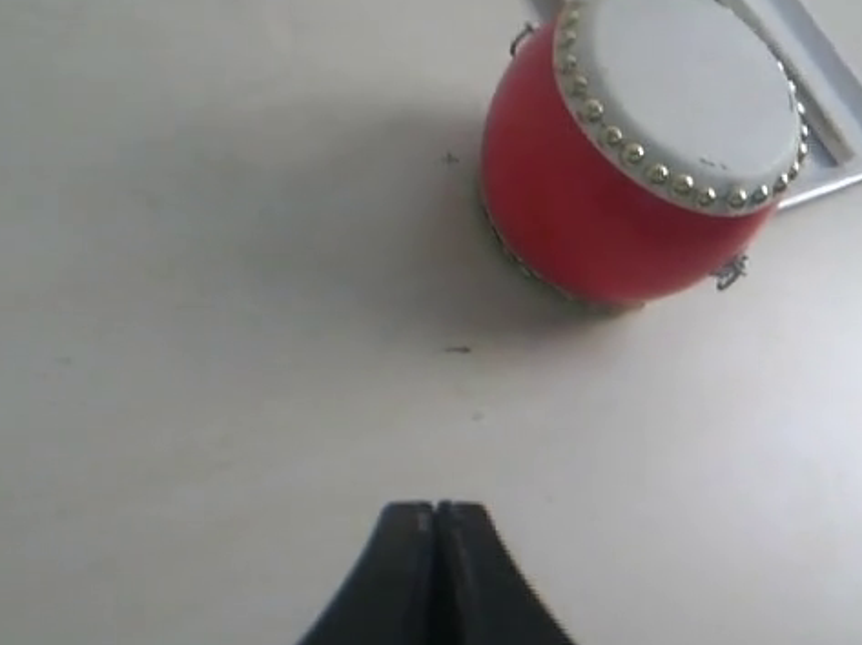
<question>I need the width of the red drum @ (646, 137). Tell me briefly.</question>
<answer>I'd estimate 5.1 inches.</answer>
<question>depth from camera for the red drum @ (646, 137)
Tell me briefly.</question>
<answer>Around 13.9 inches.</answer>
